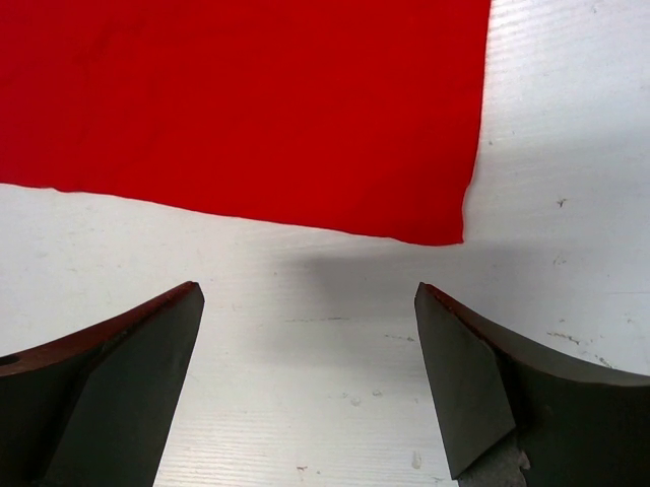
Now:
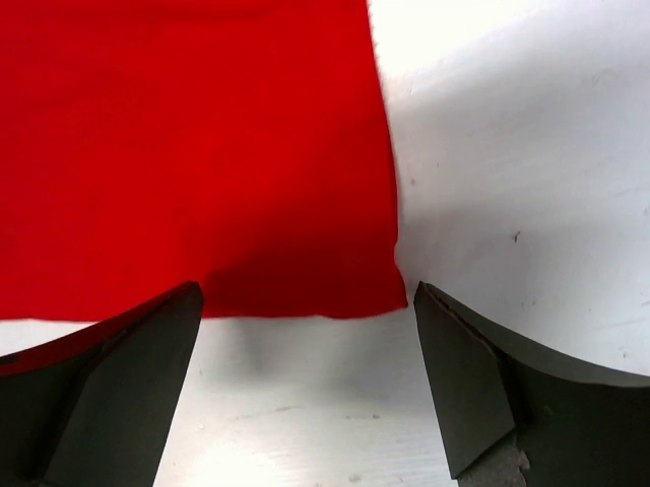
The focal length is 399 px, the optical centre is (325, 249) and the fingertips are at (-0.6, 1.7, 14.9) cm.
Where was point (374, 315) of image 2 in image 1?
[435, 245]
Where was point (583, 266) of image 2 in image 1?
[611, 238]
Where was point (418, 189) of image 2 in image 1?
[494, 148]
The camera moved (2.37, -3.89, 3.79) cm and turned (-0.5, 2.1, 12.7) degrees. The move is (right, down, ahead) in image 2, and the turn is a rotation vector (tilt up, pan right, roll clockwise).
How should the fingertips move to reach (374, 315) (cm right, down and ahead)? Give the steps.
Match in image 1: (435, 245)
Lens distortion: small
With the camera's turn undone = (435, 245) rotated by (0.5, -2.1, -12.7) degrees = (416, 219)
Shift in y = 219 − 315 = -96 px
Pixels from centre = 219 − 249 = -30 px
Depth = (focal length × move down − pixels from centre × move ahead) ÷ shift = (399 × (-3.89) − (-30) × 3.79) ÷ (-96) = (-1552.11 − (-113.7)) ÷ (-96) = -1438.41 ÷ (-96) = 15.0 cm
Right of the camera = (x − centre x) × depth ÷ focal length = (374 − 325) × 15.0 ÷ 399 = 1.8 cm
Down from the camera = (y − centre y) × depth ÷ focal length = (315 − 249) × 15.0 ÷ 399 = 2.5 cm
From the fingertips = (right, down, depth) − fingertips = (1.8, 2.5, 15.0) − (-0.6, 1.7, 14.9) = (2.4, 0.8, 0.1) cm
Would closing now pinch that exact spot? maybe
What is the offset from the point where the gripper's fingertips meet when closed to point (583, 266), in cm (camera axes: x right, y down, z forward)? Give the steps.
Match in image 1: (611, 238)
Lens distortion: small
With the camera's turn undone = (611, 238) rotated by (0.5, -2.1, -12.7) degrees = (580, 175)
Shift in y = 175 − 266 = -91 px
Pixels from centre = 175 − 249 = -74 px
Depth = (focal length × move down − pixels from centre × move ahead) ÷ shift = (399 × (-3.89) − (-74) × 3.79) ÷ (-91) = (-1552.11 − (-280.46)) ÷ (-91) = -1271.65 ÷ (-91) = 14.0 cm
Right of the camera = (x − centre x) × depth ÷ focal length = (583 − 325) × 14.0 ÷ 399 = 9.1 cm
Down from the camera = (y − centre y) × depth ÷ focal length = (266 − 249) × 14.0 ÷ 399 = 0.6 cm
From the fingertips = (right, down, depth) − fingertips = (9.1, 0.6, 14.0) − (-0.6, 1.7, 14.9) = (9.7, -1.1, -0.9) cm
Would closing now pinch that exact spot? no
